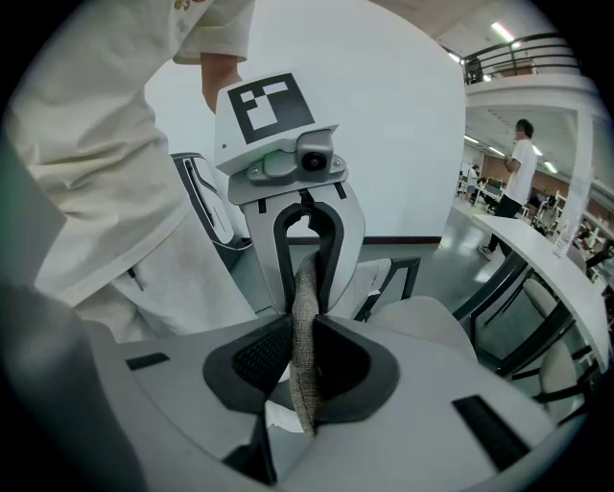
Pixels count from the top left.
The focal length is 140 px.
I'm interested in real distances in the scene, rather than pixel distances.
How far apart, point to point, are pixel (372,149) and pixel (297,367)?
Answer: Best guess: 1373 millimeters.
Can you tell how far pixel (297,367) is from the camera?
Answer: Roughly 84 millimeters.
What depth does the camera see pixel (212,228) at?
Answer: That's 1046 millimeters.
